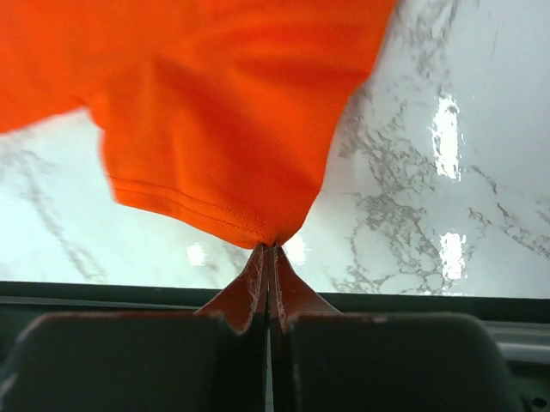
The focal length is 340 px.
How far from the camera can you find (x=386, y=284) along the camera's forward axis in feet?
0.618

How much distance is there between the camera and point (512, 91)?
0.466 ft

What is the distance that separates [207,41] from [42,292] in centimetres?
27.1

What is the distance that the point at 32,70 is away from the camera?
8.69 inches

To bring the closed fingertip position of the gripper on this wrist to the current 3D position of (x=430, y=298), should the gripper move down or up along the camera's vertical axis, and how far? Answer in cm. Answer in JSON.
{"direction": "down", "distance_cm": 2.9}

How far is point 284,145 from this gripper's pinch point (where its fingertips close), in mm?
57

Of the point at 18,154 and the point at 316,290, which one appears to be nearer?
the point at 316,290

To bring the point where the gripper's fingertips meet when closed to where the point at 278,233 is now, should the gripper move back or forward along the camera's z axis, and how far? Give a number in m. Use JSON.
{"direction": "forward", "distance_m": 0.032}

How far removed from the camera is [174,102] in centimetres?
18.8

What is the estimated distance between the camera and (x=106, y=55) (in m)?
0.198

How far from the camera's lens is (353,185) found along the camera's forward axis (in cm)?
17.7

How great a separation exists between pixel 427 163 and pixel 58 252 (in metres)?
0.284

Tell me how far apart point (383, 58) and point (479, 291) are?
0.415 feet

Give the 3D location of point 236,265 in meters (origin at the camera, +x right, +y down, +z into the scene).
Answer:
(-0.024, 0.038, 0.219)

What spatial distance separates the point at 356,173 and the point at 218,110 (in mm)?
81

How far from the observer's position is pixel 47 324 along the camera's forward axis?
0.034m

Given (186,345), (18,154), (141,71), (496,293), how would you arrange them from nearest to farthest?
(186,345), (496,293), (141,71), (18,154)

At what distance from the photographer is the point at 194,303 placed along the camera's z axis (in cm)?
24.3

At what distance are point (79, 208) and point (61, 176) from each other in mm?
27

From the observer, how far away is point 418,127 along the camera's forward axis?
15.9 centimetres

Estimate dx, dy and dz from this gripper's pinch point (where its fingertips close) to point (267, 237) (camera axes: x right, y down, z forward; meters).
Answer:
(-0.001, -0.004, 0.033)

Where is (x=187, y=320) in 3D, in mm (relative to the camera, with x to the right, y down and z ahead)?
(-9, 12, 34)

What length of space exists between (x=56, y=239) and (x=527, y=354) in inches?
12.91

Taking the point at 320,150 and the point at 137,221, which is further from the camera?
the point at 137,221

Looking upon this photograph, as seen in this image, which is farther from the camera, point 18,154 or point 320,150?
point 18,154

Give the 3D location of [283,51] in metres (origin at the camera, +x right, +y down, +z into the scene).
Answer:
(0.005, -0.075, 0.162)

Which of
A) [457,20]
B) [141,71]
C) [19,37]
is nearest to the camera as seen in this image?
[457,20]
